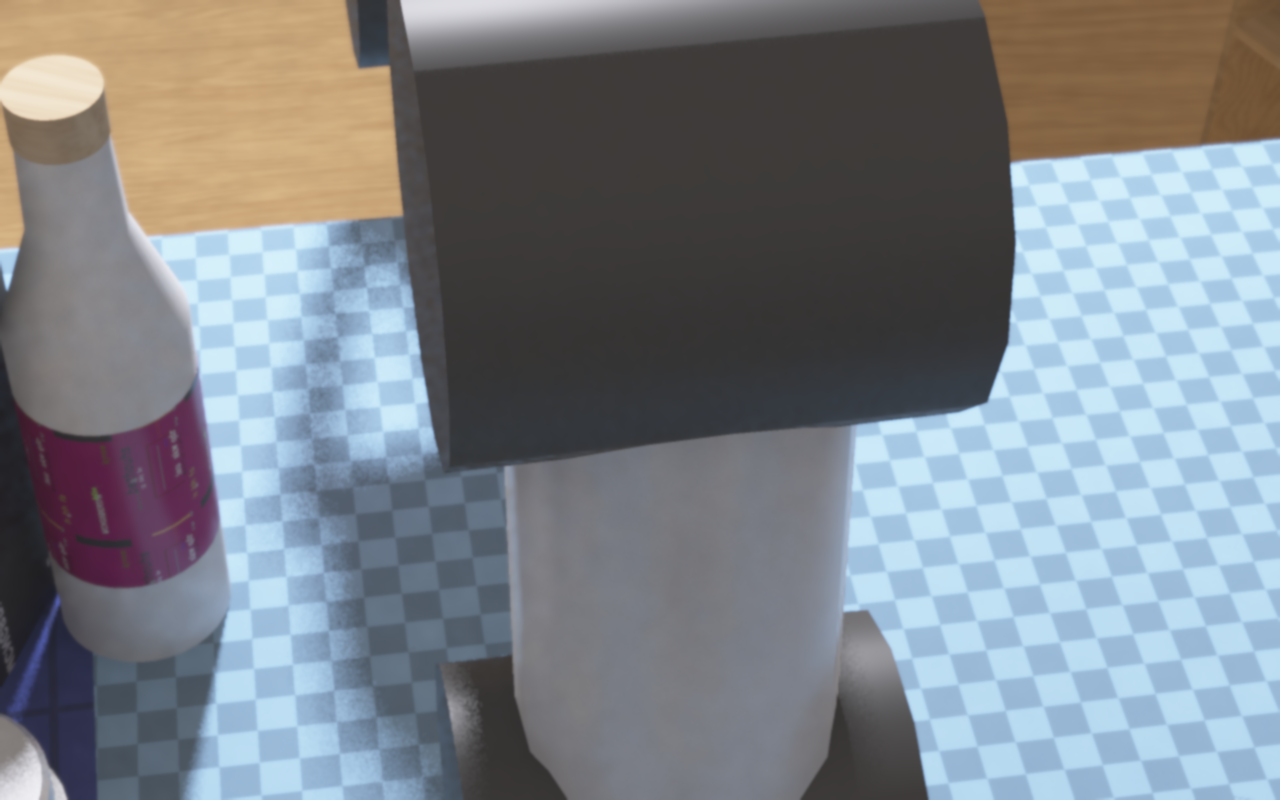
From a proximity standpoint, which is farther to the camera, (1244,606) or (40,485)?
(1244,606)

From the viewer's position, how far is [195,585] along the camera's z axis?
2.816ft

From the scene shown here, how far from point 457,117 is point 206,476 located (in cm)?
37.9

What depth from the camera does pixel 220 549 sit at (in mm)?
869

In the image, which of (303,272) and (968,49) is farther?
(303,272)

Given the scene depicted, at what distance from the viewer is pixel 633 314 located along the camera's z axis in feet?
1.614

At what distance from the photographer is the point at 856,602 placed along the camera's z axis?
35.34 inches

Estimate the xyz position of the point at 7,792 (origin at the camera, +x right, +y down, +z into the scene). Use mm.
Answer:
(-176, 109, 694)

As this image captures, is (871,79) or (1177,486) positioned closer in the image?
(871,79)

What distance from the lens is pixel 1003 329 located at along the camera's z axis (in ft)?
1.674

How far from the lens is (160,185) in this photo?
7.400 feet

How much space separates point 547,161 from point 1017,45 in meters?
1.077

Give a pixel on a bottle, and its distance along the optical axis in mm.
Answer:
(106, 384), 774 mm

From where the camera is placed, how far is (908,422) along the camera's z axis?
961 mm

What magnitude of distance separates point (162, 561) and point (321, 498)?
100 millimetres

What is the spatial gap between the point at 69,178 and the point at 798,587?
28.3 cm

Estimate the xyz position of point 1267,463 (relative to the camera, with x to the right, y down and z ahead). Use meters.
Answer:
(0.239, 0.024, 0.950)

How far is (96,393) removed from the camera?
2.547 feet
